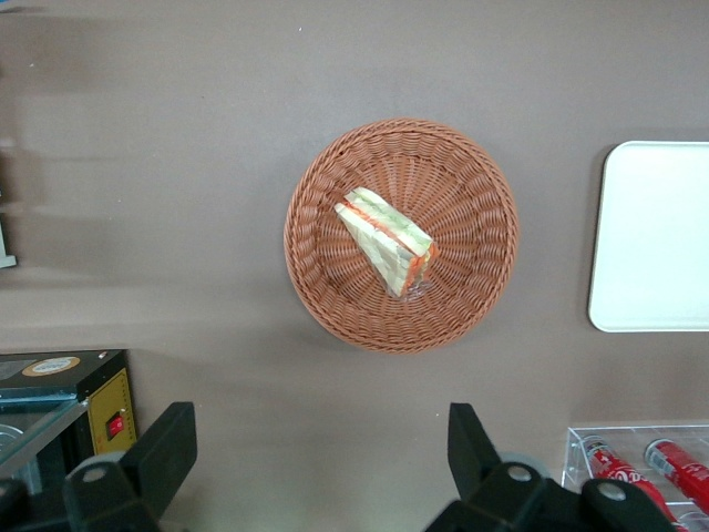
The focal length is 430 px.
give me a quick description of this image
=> A top-down view of a grey surface with a wrapped sandwich in a wicker basket, a white tray, red cans in a clear holder, a black and yellow device, and black gripper fingers at the bottom edge.
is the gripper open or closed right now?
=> It's open.
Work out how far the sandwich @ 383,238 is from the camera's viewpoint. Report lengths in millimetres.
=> 483
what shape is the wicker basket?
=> The wicker basket is round.
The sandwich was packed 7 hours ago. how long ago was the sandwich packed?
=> 7 hours ago
